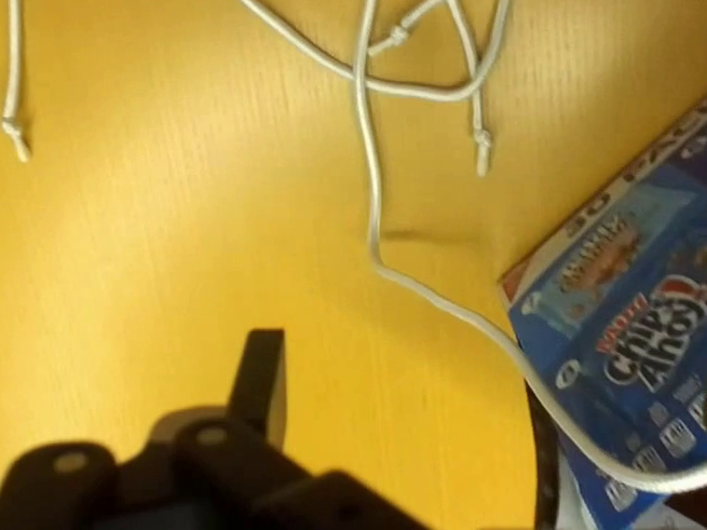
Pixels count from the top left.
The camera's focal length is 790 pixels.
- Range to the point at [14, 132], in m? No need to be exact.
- It's 0.48 m away.
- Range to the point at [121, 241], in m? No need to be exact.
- It's 0.50 m away.
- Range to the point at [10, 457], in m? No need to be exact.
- It's 0.57 m away.
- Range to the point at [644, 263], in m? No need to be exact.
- It's 0.36 m away.
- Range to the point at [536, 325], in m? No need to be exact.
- It's 0.41 m away.
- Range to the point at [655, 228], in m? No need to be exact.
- It's 0.38 m away.
